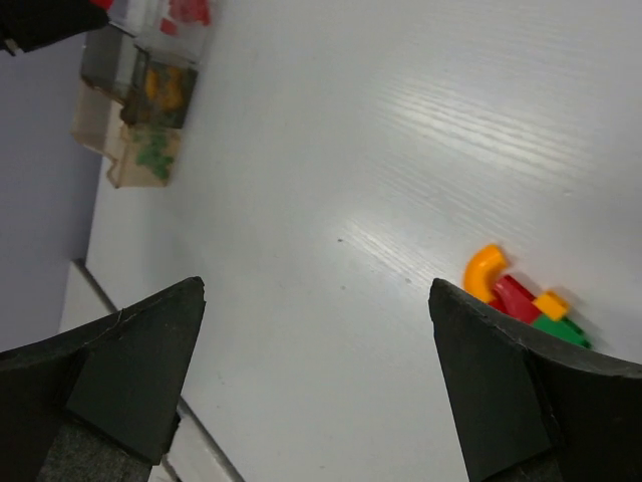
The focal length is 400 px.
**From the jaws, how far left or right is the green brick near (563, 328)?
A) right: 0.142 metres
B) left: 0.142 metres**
A

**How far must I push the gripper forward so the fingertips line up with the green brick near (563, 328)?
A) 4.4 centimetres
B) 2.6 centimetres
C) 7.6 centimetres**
B

